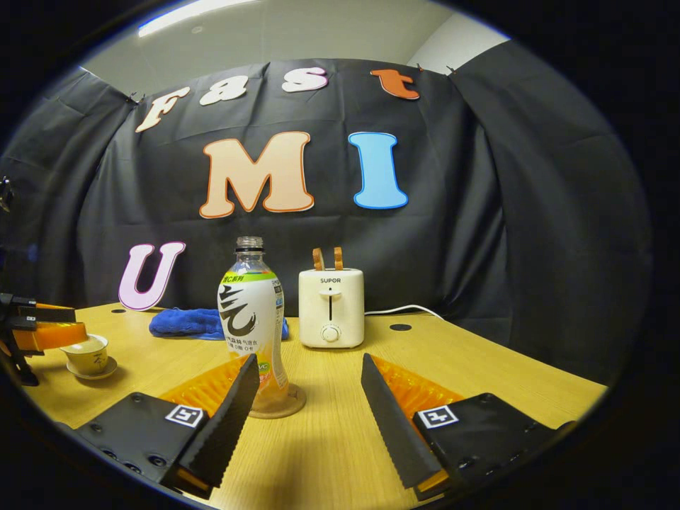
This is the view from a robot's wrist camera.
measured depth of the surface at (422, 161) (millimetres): 650
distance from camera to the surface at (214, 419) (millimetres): 57
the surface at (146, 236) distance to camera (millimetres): 638
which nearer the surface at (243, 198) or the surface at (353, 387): surface at (353, 387)
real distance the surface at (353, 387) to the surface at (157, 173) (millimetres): 1037
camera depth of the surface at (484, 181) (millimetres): 607
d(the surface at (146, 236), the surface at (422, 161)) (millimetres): 1045
